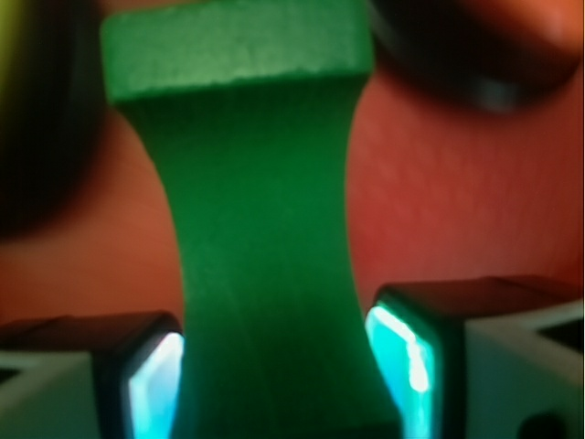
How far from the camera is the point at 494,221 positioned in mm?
90

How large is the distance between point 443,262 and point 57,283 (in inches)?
4.60

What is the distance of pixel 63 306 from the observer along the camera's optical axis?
8.7cm

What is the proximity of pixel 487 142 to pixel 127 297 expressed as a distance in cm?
11.8

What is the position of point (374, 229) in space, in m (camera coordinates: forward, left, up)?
(0.088, -0.028, -0.002)

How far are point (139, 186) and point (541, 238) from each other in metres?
0.126

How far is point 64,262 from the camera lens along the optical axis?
8.6cm

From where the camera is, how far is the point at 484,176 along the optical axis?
0.089m

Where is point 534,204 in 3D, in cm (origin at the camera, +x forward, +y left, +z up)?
(9.0, -8.1, 0.6)

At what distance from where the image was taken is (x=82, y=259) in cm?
8.6

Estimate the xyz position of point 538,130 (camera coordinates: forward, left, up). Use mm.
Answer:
(88, -83, 30)

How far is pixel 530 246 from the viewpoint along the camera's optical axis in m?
0.090

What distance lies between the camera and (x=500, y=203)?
0.089m

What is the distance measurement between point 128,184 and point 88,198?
13mm

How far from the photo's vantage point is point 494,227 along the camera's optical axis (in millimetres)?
90

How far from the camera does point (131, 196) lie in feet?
0.280

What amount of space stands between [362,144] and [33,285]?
0.107m
